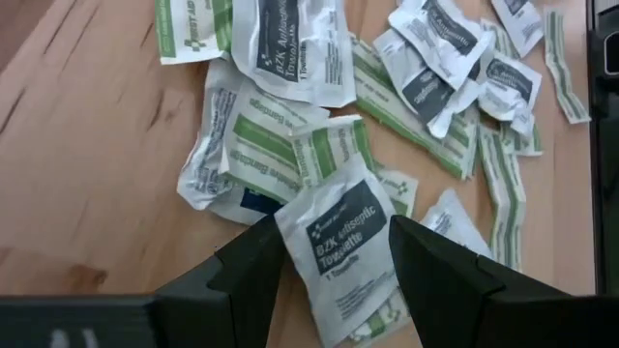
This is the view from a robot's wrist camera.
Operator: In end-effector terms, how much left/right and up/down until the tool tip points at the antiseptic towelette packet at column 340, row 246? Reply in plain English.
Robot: 0.1 cm right and 0.7 cm down, roughly.
